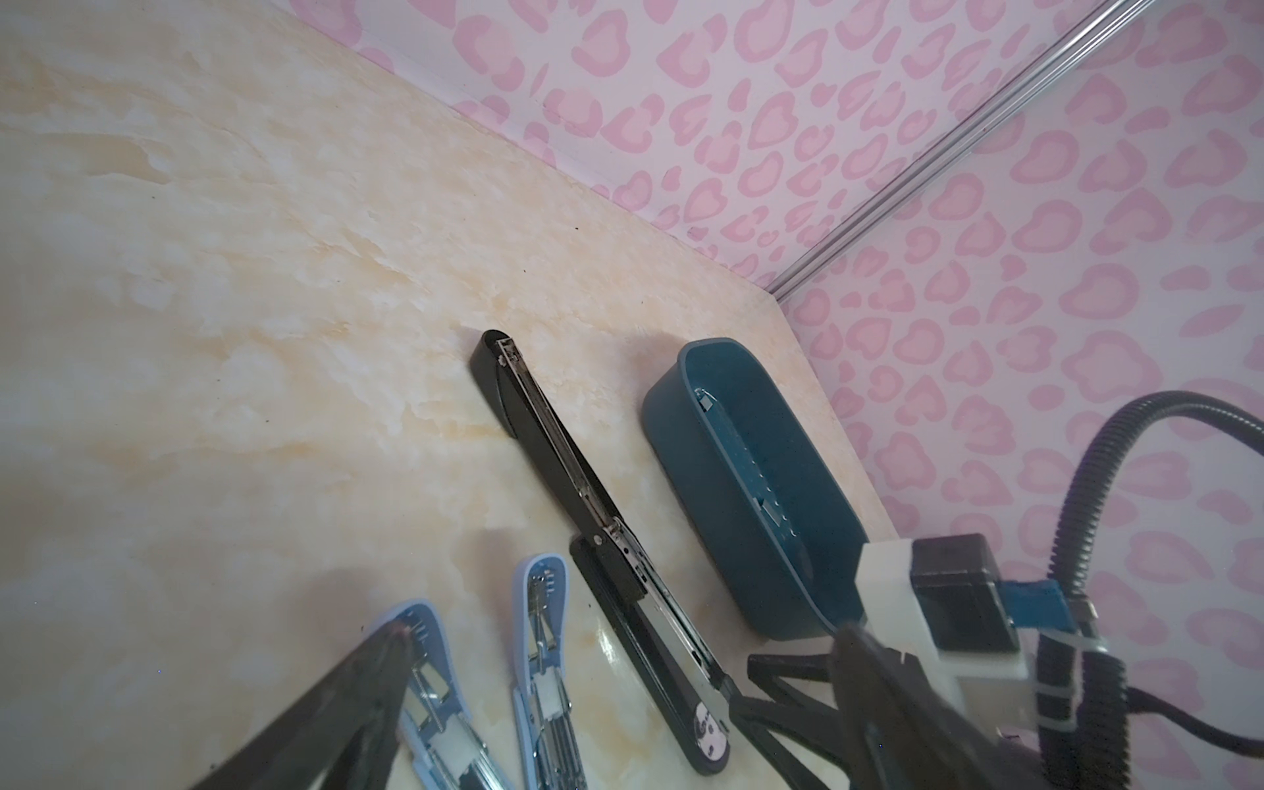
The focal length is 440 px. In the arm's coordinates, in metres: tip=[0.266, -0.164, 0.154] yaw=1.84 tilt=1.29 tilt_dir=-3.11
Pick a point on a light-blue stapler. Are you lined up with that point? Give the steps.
Light-blue stapler: at (432, 683)
Spot straight below the gripper: (379, 736)
Offset right in the image ≈ 0.009 m
Offset up in the image ≈ 0.015 m
Image right, in the arm's axes = (cos(yaw), sin(yaw)) = (cos(1.84), sin(1.84)) = (-0.266, 0.964)
Image up, in the arm's axes = (-sin(yaw), cos(yaw)) = (-0.964, -0.266)
Move = offset right · image right + offset up · image up = 0.009 · (-0.266, 0.964) + 0.015 · (-0.964, -0.266) = (-0.017, 0.005) m
Target = tip + move = (0.266, -0.164) + (-0.017, 0.005) = (0.249, -0.159) m
Distance to move = √((-0.017)² + 0.005²) = 0.018 m
Lined up (within 0.02 m)? 0.018 < 0.02, so yes
